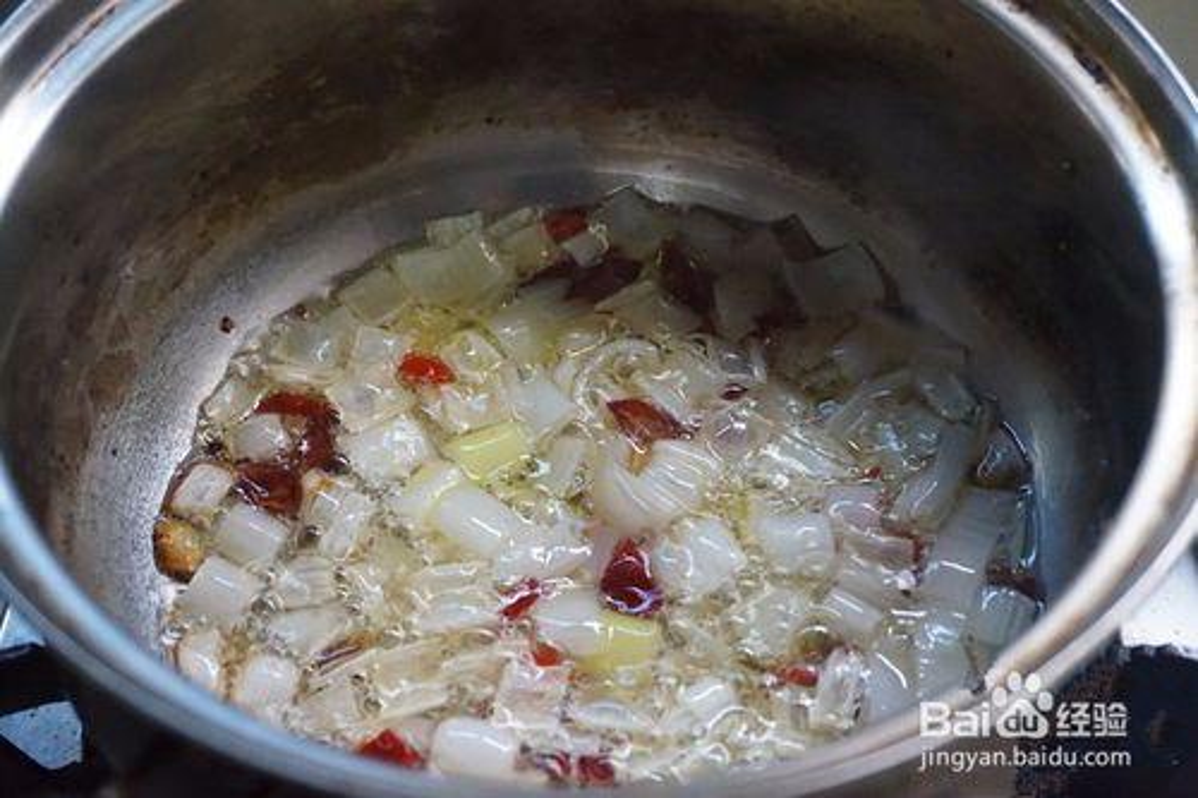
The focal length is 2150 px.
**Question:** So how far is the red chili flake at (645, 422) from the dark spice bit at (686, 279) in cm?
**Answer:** 3.5 cm

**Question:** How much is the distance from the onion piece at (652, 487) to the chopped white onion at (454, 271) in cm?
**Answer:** 5.8 cm

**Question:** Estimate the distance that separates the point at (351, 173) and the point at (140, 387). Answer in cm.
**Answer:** 5.4 cm

